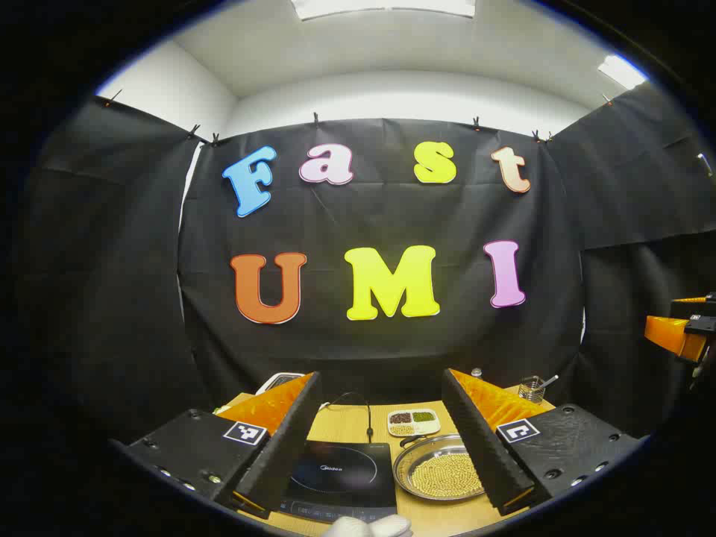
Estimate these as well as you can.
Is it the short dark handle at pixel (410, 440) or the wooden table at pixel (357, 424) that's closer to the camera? the short dark handle
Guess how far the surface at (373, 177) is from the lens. 837mm
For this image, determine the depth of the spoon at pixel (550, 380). 460mm
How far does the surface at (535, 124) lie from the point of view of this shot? 809mm
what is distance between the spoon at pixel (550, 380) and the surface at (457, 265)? 559mm
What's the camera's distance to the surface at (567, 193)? 697mm
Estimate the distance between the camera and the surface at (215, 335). 798mm
